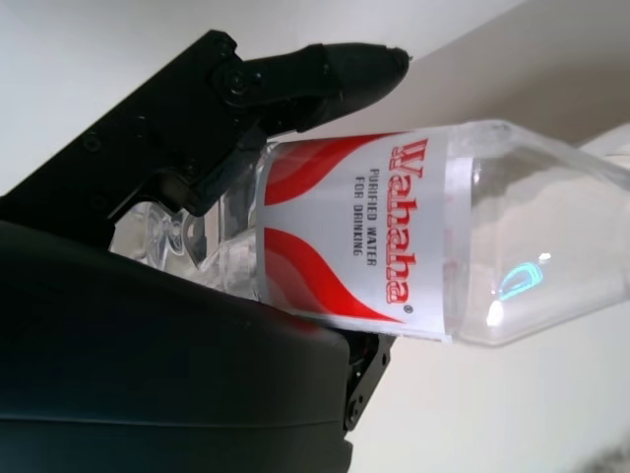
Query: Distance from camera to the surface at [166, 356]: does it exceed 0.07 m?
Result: No
